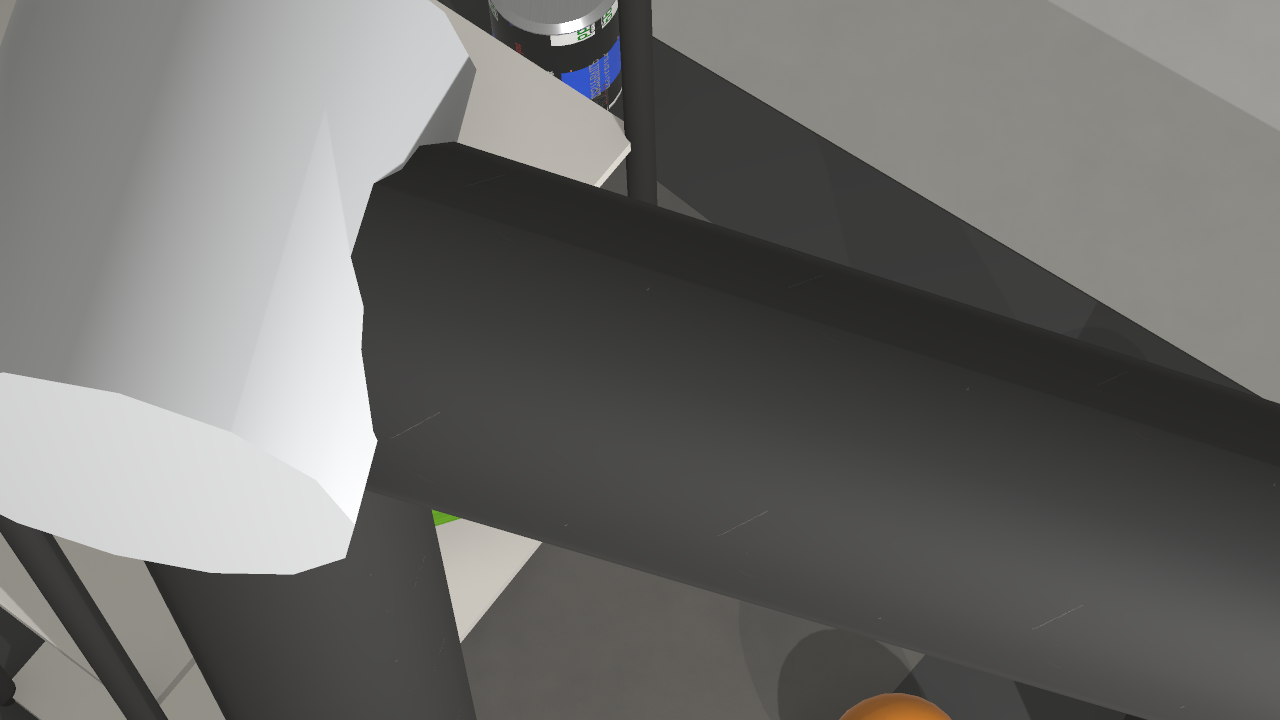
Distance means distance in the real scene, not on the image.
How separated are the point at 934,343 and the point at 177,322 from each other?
175 millimetres

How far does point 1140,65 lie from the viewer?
229.7cm

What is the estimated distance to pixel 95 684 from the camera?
4.527ft

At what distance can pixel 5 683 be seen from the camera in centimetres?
136.1

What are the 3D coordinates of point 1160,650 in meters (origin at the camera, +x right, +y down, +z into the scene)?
(0.121, 0.068, 0.615)

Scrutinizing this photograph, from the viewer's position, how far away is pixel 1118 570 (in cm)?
60.6

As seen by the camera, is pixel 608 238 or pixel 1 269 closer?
pixel 1 269

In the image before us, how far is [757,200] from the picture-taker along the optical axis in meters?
1.50

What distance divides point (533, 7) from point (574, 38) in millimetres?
28

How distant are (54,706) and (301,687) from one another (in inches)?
24.95

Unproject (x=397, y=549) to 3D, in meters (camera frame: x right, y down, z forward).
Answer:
(-0.068, 0.053, 0.736)

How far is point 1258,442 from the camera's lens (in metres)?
0.62

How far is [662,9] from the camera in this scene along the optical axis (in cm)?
233.0

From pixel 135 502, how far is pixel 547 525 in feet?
0.31

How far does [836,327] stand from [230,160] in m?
0.14

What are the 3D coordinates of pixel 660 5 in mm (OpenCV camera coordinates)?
(18, -313, 2332)

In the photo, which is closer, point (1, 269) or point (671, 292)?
point (1, 269)

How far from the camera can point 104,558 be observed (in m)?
1.09

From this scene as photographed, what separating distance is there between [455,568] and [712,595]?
0.450ft

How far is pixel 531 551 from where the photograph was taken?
4.619ft
